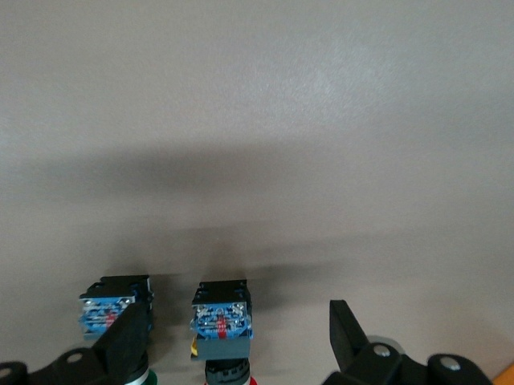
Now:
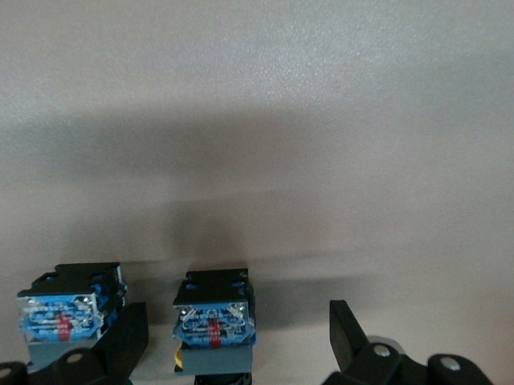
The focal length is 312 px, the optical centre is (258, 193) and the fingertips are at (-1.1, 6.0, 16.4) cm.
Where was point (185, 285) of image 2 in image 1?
[199, 292]
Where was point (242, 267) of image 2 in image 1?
[242, 278]
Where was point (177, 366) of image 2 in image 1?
[193, 354]
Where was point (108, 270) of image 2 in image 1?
[141, 281]
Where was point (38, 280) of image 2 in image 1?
[91, 287]
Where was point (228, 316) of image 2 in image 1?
[231, 313]
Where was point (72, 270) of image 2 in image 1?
[115, 280]
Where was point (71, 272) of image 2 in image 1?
[115, 281]
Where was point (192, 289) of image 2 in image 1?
[204, 294]
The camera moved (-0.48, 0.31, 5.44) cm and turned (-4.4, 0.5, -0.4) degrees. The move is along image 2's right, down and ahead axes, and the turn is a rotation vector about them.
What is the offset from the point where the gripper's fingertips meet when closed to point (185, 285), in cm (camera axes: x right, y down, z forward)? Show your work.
In image 1: (199, 292)
Lens distortion: small
Without the rotation = (199, 292) rotated by (4.4, -0.5, 0.4) degrees = (197, 266)
Shift in y = 266 - 285 = -19 px
Pixels from centre = 266 - 193 = 73 px
Depth = (focal length * move down - pixels from centre * move ahead) / shift = (312 * 0.31 - 73 * 5.44) / (-19) = (96.72 - 397.12) / (-19) = -300.4 / (-19) = 15.8 cm
Right of the camera = (x - centre x) * depth / focal length = (185 - 258) * 15.8 / 312 = -3.7 cm
Down from the camera = (y - centre y) * depth / focal length = (285 - 193) * 15.8 / 312 = 4.7 cm
Offset = (right, down, depth) - fingertips = (-3.7, 4.7, 15.8) - (-1.1, 6.0, 16.4) = (-2.6, -1.3, -0.6) cm
Would the fingertips close on that exact spot? maybe
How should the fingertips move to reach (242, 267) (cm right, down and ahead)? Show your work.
In image 1: (242, 278)
Lens distortion: small
Without the rotation = (242, 278) rotated by (4.4, -0.5, 0.4) degrees = (239, 253)
Shift in y = 253 - 267 = -14 px
Pixels from centre = 253 - 193 = 60 px
Depth = (focal length * move down - pixels from centre * move ahead) / shift = (312 * 0.31 - 60 * 5.44) / (-14) = (96.72 - 326.4) / (-14) = -229.68 / (-14) = 16.4 cm
Right of the camera = (x - centre x) * depth / focal length = (242 - 258) * 16.4 / 312 = -0.8 cm
Down from the camera = (y - centre y) * depth / focal length = (267 - 193) * 16.4 / 312 = 3.9 cm
Offset = (right, down, depth) - fingertips = (-0.8, 3.9, 16.4) - (-1.1, 6.0, 16.4) = (0.3, -2.1, 0.0) cm
Would the fingertips close on that exact spot? no
